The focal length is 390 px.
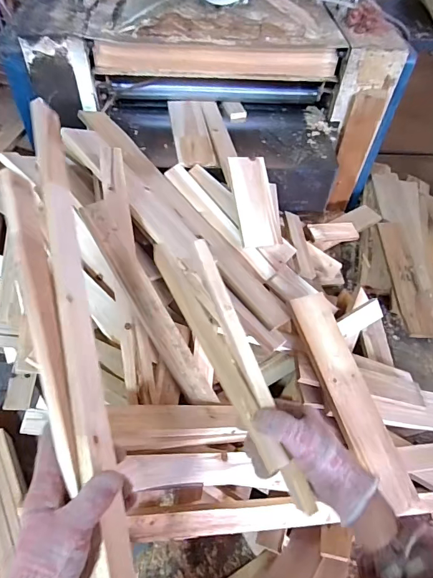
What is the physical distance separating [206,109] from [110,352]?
0.637 m

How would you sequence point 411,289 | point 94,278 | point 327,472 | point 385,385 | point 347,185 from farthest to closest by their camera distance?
point 347,185 → point 411,289 → point 385,385 → point 94,278 → point 327,472

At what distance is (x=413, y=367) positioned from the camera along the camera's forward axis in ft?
2.803

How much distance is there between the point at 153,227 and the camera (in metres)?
0.672

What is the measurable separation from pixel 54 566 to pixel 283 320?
472mm

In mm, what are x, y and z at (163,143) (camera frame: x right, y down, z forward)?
(-118, -324, 872)

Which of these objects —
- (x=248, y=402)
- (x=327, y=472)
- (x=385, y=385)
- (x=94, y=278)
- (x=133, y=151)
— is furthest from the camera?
(x=133, y=151)

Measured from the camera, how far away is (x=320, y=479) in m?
0.401

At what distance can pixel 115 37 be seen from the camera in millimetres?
794

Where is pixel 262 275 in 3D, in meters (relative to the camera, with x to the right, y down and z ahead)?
(0.090, -0.026, 0.760)

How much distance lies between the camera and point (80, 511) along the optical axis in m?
0.329

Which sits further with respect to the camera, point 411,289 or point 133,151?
point 411,289

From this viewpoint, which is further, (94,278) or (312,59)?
(312,59)

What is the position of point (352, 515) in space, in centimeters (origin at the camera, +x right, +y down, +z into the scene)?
(13.5, 22.5, 38.9)

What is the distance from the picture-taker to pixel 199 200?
0.779 meters

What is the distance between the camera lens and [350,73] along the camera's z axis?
84.6 cm

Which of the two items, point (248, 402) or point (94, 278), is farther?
point (94, 278)

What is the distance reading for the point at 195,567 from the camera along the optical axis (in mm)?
626

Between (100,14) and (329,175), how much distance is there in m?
0.610

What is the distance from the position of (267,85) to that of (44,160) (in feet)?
2.066

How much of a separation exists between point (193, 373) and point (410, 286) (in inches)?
22.82

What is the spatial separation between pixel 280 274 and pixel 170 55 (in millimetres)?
518

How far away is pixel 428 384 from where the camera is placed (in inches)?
33.04
